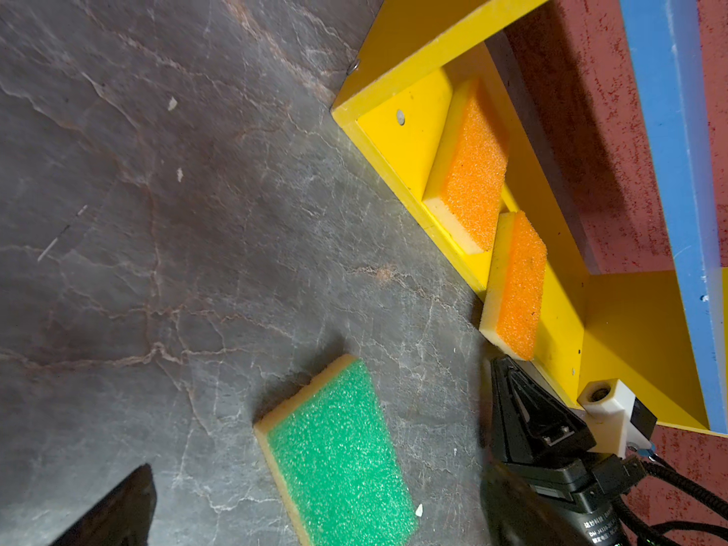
If the gripper shifted slightly left, as seen from its camera, would its distance to the orange sponge @ (520, 253) become larger or smaller?
A) smaller B) larger
B

If a detector's box for the green-topped sponge @ (323, 437) landed squarely on the orange sponge @ (520, 253), is the box displaced to the right or left of where it belongs?
A) left B) right
B

